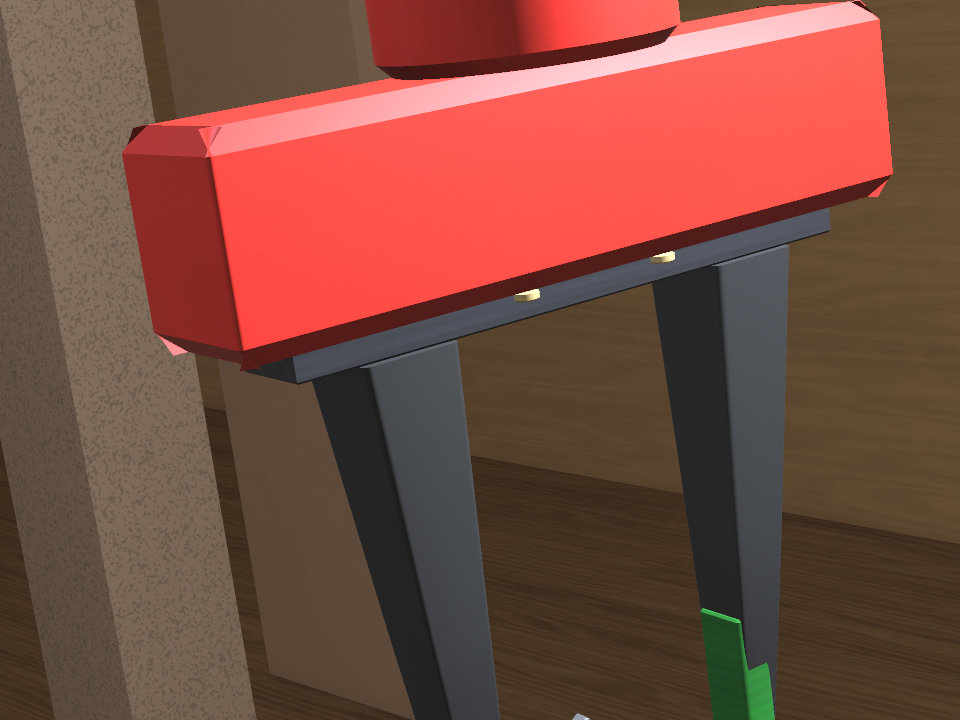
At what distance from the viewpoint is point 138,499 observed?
6.142 feet

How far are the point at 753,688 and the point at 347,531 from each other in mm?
2326

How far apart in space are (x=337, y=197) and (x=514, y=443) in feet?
11.895

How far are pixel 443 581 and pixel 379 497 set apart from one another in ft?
0.067

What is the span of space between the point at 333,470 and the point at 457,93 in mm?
2384

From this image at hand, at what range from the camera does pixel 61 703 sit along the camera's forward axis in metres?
1.992

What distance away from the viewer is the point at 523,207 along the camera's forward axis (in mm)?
348

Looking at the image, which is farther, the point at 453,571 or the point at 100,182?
the point at 100,182

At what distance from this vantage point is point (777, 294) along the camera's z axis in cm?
39.6

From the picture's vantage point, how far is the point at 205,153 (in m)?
0.311

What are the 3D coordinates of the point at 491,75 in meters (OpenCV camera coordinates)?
(0.002, -0.052, 0.345)

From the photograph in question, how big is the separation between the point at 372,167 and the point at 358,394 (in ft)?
0.141

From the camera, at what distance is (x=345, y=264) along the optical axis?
32.7 cm

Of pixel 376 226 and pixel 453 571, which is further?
pixel 453 571

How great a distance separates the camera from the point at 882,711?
254.5 centimetres

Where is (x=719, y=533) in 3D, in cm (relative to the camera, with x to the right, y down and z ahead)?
(5.1, 3.7, 40.5)

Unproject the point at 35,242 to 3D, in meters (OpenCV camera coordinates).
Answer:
(-0.422, -0.111, 1.792)

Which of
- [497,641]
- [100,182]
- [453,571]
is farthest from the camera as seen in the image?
[497,641]

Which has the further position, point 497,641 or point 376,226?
point 497,641

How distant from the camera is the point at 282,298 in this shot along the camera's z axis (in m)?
0.321

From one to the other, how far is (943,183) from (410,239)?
2764 millimetres

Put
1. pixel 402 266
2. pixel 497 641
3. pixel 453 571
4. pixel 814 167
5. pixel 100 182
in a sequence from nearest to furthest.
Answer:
pixel 402 266 < pixel 453 571 < pixel 814 167 < pixel 100 182 < pixel 497 641

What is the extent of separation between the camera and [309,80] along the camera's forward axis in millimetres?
2524
